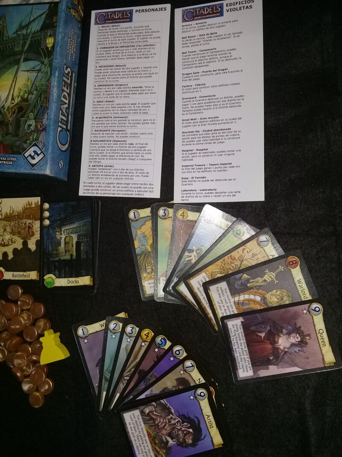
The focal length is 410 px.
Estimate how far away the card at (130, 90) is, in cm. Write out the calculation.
Edges: (130, 6), (119, 197)
Actual span ≈ 18.1 cm
Span in the image = sqrt((130 - 119)^2 + (197 - 6)^2) = 191 px
Depth = focal length * actual span / span in the image = 410 * 18.1 / 191 = 38.9 cm
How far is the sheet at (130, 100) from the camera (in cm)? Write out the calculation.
Edges: (130, 7), (119, 197)
Actual span ≈ 18.1 cm
Span in the image = sqrt((130 - 119)^2 + (197 - 7)^2) = 190 px
Depth = focal length * actual span / span in the image = 410 * 18.1 / 190 = 39.1 cm
